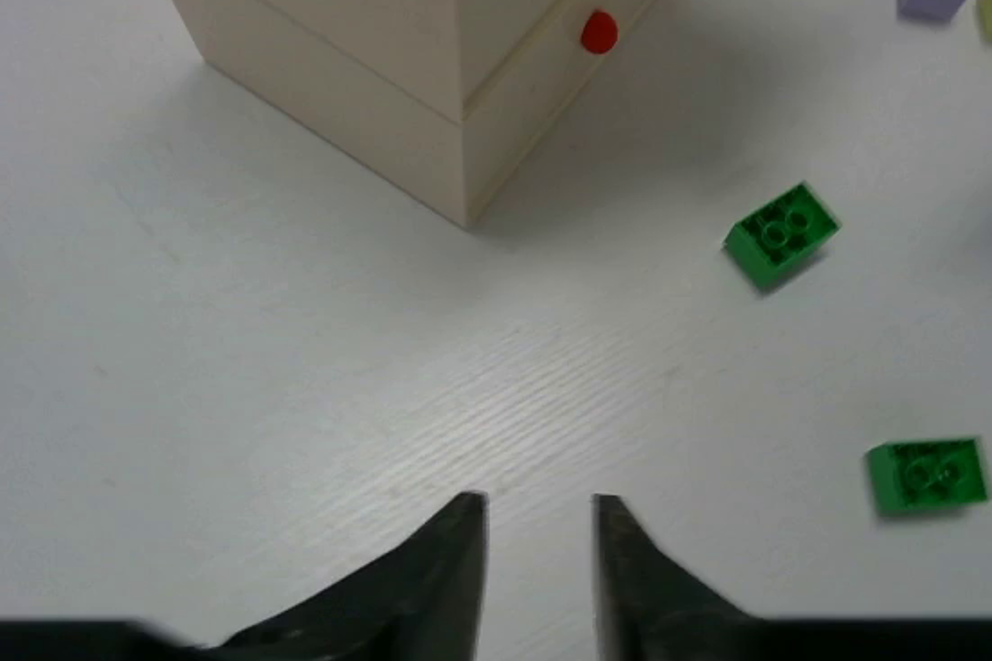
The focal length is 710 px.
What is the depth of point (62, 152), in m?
0.35
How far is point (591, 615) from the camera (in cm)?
31.8
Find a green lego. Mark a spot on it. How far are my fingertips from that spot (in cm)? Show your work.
Where the fingertips would meet: pixel (537, 509), depth ~ 14.9 cm
Green lego: pixel (769, 242), depth ~ 35.6 cm
Ahead = object depth - fingertip depth = 35.6 - 14.9 = 20.7 cm
Right of the fingertips ~ 11.0 cm
Down from the fingertips ~ -11.2 cm
Straight-line distance = sqrt(ahead**2 + right**2 + down**2) = sqrt(20.7**2 + 11.0**2 + (-11.2)**2) = 26.0 cm
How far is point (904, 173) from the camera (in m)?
0.40
